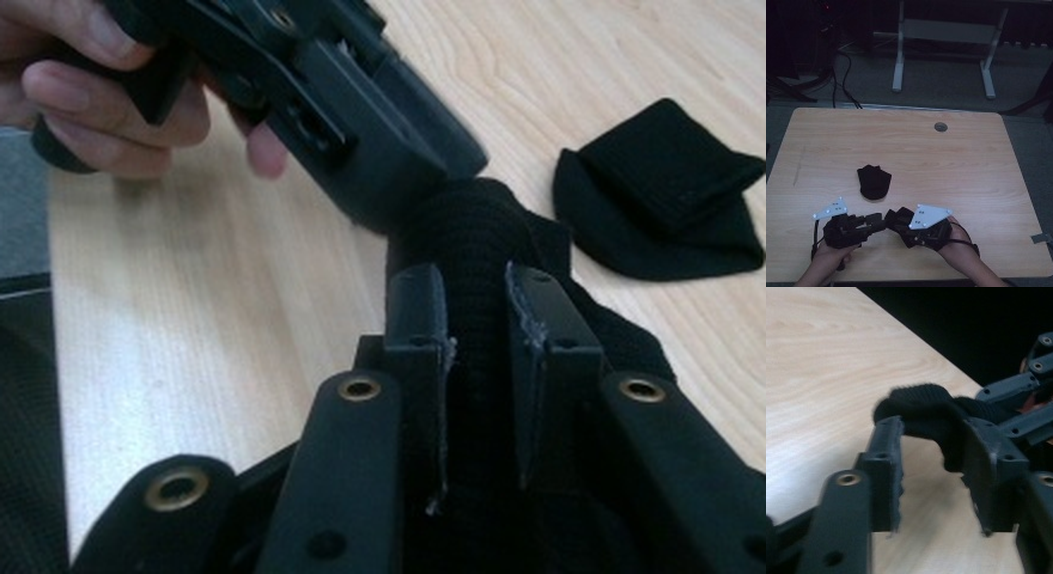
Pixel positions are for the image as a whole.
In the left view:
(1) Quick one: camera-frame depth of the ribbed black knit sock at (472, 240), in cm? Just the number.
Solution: 11.2
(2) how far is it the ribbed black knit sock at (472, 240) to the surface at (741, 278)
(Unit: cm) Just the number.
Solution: 19.9
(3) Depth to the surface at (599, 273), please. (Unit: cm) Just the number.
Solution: 23.2
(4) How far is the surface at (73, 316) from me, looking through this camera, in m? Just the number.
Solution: 0.198
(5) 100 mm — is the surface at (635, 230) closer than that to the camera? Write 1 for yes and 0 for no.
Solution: 0
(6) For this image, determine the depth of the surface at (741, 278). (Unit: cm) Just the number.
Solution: 23.9
